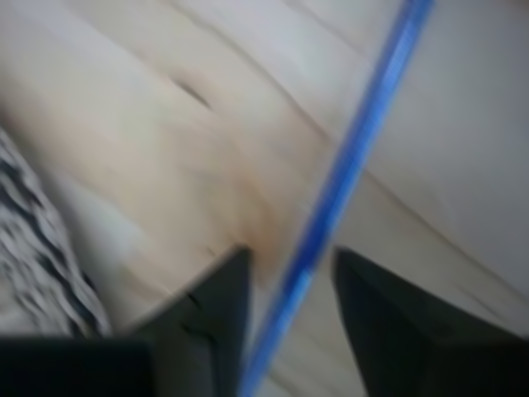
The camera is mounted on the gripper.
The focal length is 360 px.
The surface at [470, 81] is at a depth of 9.0 centimeters.
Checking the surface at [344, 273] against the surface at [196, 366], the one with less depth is the surface at [196, 366].
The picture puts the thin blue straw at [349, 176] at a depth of 9.7 centimeters.
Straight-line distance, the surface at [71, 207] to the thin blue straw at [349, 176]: 8.1 centimeters.
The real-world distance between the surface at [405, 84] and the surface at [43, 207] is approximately 10.8 centimeters.
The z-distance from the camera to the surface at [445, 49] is 9.0 centimeters.
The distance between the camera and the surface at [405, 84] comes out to 9.2 centimeters.
